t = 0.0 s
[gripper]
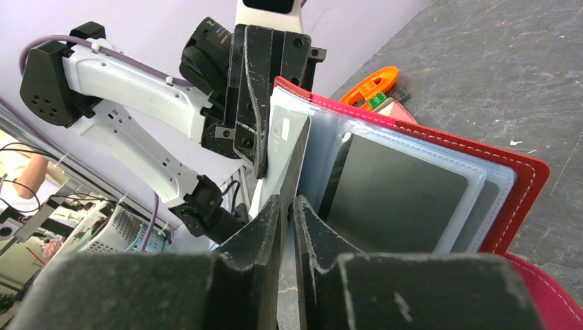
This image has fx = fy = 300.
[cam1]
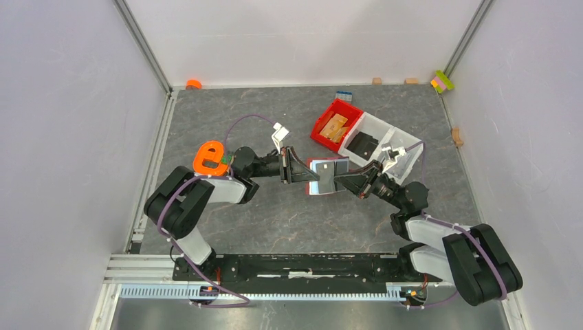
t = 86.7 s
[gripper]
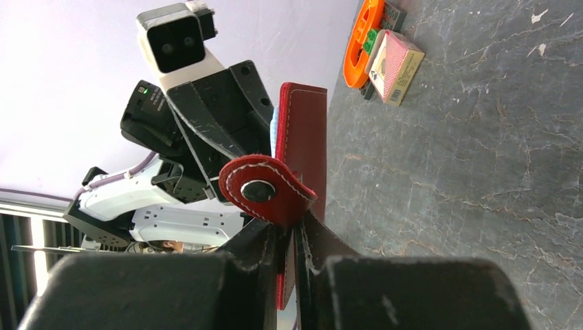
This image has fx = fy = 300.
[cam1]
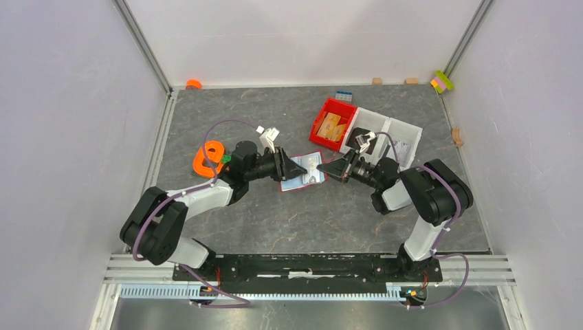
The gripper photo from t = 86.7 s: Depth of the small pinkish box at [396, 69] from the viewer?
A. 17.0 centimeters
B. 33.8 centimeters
B
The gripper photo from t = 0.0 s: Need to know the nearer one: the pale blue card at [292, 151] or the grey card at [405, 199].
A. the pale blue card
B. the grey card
B
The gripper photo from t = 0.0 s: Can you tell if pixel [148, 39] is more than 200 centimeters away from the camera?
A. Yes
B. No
B
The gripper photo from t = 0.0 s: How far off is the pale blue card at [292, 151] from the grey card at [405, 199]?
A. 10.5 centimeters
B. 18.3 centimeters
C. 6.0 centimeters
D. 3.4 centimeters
C
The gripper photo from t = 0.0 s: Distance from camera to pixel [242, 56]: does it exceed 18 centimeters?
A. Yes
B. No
A
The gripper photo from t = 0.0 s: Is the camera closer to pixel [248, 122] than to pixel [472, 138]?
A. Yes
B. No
A
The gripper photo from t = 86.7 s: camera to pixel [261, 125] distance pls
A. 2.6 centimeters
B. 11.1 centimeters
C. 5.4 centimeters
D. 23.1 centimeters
D
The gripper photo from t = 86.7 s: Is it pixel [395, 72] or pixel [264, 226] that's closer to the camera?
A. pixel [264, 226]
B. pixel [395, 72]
A
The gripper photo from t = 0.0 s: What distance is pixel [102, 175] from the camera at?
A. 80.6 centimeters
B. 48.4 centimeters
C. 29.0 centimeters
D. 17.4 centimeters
A
